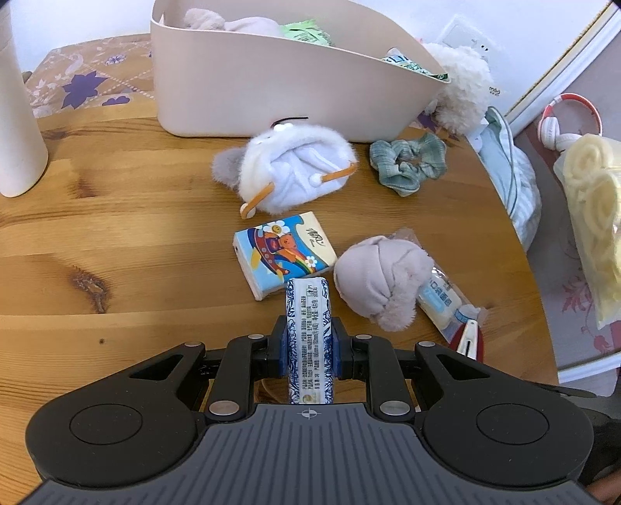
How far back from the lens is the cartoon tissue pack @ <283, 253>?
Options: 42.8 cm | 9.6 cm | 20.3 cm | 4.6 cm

20.3 cm

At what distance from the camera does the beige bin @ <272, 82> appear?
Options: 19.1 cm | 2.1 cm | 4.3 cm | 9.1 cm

19.1 cm

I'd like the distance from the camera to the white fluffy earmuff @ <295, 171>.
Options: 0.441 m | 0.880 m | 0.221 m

0.221 m

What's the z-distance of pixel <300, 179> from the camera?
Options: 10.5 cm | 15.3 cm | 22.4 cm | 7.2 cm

22.4 cm

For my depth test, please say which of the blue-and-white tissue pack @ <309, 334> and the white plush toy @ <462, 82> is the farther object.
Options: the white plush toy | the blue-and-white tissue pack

the white plush toy

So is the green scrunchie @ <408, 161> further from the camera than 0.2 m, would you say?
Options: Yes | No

Yes

